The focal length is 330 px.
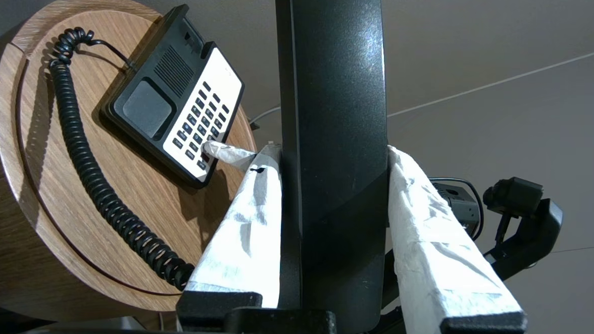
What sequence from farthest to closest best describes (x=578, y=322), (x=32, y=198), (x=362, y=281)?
(x=578, y=322) > (x=32, y=198) > (x=362, y=281)

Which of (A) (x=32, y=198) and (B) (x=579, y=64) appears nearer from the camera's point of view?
(A) (x=32, y=198)

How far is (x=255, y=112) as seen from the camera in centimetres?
98.7

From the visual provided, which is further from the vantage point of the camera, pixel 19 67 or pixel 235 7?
pixel 235 7

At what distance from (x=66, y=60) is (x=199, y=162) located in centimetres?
17.6

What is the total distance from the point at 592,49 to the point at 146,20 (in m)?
1.139

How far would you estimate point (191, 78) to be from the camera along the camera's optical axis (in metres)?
0.446

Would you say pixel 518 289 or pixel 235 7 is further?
pixel 518 289

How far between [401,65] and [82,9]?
720 mm

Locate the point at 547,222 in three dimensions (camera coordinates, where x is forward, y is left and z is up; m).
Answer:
(0.269, -0.210, -0.047)

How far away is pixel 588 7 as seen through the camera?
74.7 cm

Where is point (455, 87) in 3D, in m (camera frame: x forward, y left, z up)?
(1.019, -0.497, 0.250)

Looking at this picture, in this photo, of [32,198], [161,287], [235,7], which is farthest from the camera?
[235,7]

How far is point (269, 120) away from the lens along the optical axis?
1.048m

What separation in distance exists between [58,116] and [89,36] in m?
0.107

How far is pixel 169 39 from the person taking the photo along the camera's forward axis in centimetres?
43.0

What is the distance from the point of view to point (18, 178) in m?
0.284

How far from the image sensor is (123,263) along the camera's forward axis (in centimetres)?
35.3

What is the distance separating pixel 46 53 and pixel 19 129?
0.092 meters

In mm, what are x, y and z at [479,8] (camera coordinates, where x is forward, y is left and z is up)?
(704, -396, 344)

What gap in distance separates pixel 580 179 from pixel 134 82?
1071 millimetres

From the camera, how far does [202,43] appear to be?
483 millimetres

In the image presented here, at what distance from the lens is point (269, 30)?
2.171 feet
